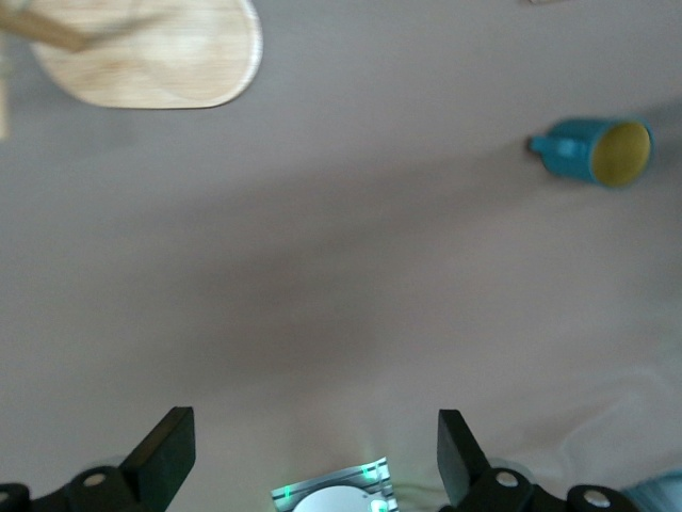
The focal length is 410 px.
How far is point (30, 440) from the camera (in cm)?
56.1
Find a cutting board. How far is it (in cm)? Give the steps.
Pixel: (157, 53)
Edge pixels: (35, 54), (261, 54)
Size in pixels = 261 − 35 = 226 px
Actual size ≈ 22.2 cm
Depth = focal length × actual size ÷ size in pixels = 410 × 22.2 ÷ 226 = 40.3 cm
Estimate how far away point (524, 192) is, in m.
0.56
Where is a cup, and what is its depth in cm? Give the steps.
Pixel: (604, 152)
Edge pixels: (591, 118), (591, 181)
Size in pixels = 181 − 118 = 63 px
Actual size ≈ 7.4 cm
Depth = focal length × actual size ÷ size in pixels = 410 × 7.4 ÷ 63 = 48.2 cm
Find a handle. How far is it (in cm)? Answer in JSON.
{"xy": [569, 148], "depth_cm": 48.2}
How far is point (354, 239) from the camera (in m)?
0.54
